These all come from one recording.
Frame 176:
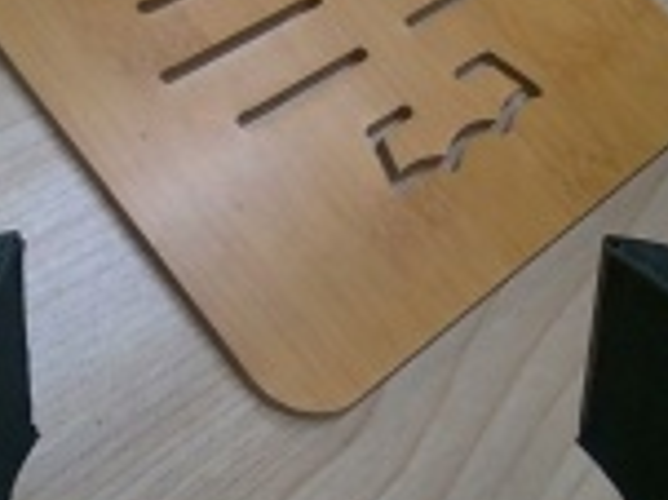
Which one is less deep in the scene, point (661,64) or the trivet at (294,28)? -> The trivet at (294,28).
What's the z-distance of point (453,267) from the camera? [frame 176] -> ~0.185 m.
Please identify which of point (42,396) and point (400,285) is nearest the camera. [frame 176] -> Point (42,396).
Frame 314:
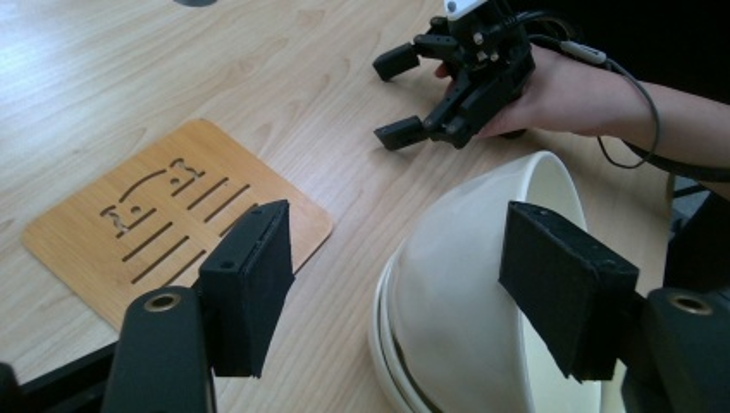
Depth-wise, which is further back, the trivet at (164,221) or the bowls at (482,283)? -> The trivet.
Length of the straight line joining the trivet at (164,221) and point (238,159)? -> ~0.068 m.
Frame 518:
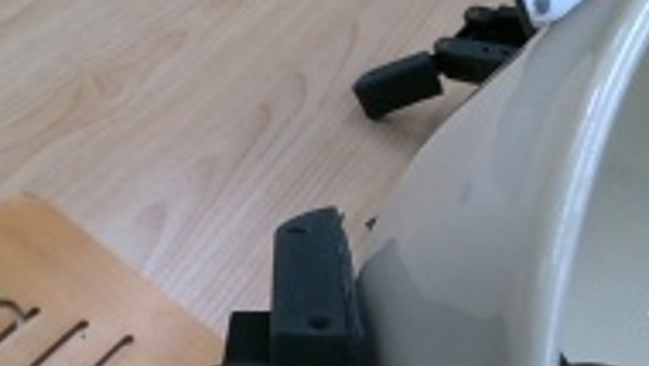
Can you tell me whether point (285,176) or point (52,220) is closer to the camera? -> Point (52,220).
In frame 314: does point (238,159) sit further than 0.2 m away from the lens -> Yes.
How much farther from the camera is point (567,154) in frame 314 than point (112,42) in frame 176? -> 0.203 m.
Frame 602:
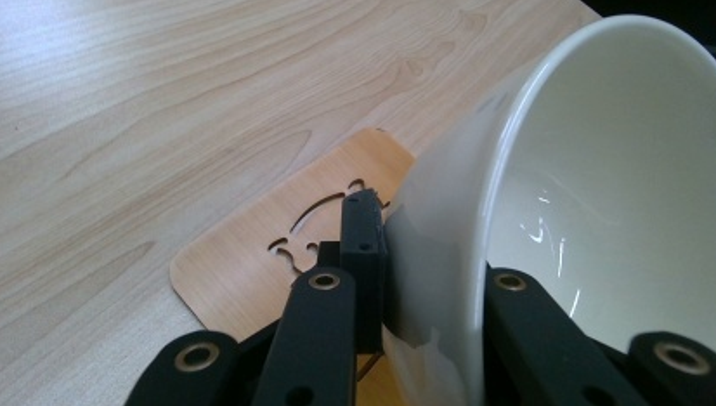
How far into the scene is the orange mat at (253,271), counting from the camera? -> ~0.161 m.
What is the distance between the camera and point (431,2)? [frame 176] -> ~0.210 m.
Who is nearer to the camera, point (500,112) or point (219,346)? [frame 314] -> Point (219,346).
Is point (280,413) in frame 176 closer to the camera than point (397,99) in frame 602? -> Yes.
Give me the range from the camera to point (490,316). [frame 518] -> ~0.072 m.
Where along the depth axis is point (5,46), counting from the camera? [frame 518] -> ~0.328 m.
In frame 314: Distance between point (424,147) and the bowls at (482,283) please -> ~0.248 m.
